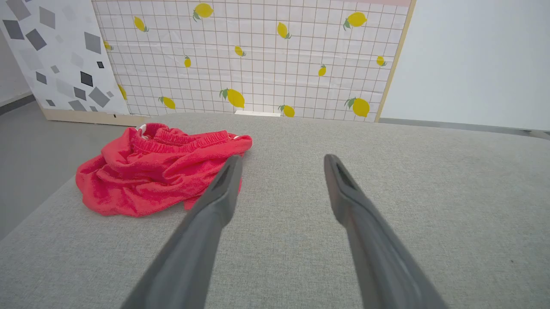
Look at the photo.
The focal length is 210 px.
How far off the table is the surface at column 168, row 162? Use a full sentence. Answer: Relative to the table, the height of the surface at column 168, row 162 is 5.0 centimeters.
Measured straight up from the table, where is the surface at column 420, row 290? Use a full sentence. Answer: Relative to the table, the height of the surface at column 420, row 290 is 16.7 centimeters.
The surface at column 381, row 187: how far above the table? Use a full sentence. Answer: Measured up from the table, the surface at column 381, row 187 is at 0.0 centimeters.
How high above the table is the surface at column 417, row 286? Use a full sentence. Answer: Measured up from the table, the surface at column 417, row 286 is at 16.6 centimeters.
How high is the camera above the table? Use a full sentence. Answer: The camera is 22.7 centimeters above the table.
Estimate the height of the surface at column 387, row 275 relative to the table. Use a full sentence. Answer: The surface at column 387, row 275 is 16.3 centimeters above the table.
